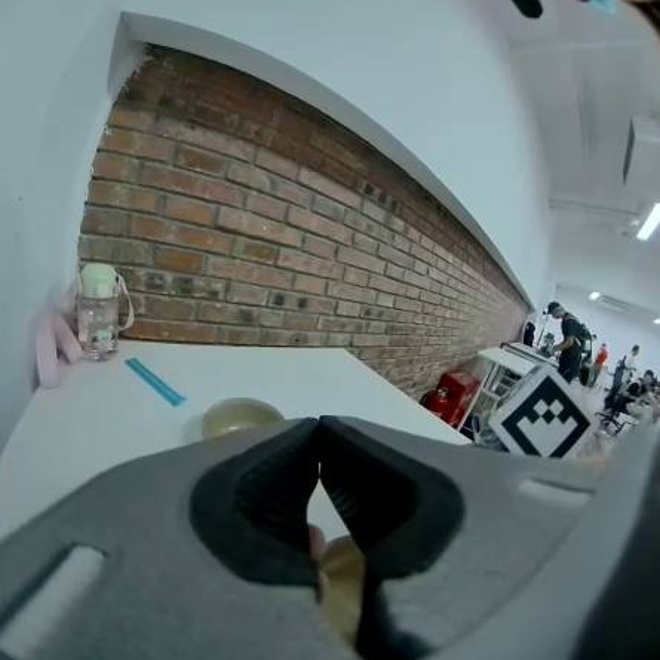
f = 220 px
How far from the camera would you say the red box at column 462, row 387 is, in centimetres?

140.0cm.

